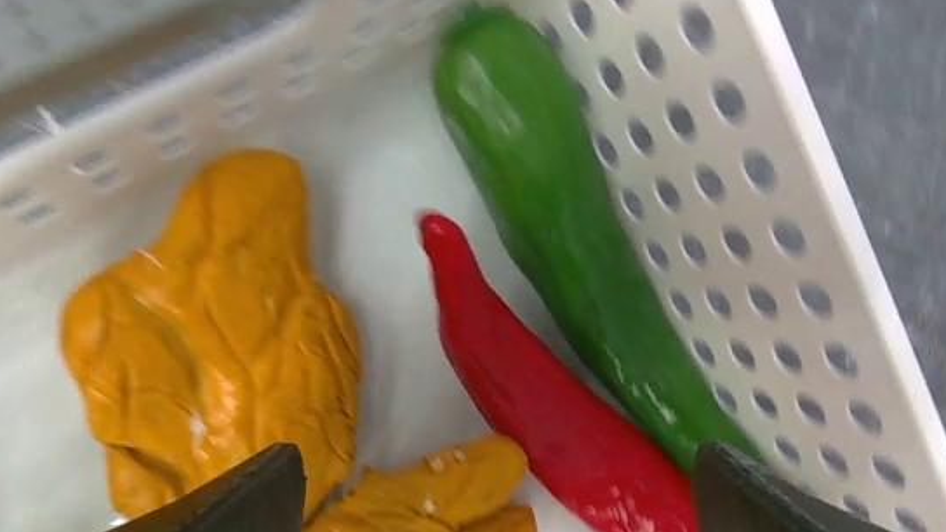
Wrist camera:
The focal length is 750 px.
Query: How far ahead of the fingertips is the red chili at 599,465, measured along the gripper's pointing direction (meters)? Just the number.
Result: 0.022
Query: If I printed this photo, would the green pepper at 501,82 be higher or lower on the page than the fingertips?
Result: higher
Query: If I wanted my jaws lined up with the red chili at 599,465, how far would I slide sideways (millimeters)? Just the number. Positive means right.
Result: 26
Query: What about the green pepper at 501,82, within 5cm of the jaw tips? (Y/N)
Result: N
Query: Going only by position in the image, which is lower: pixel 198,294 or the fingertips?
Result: the fingertips
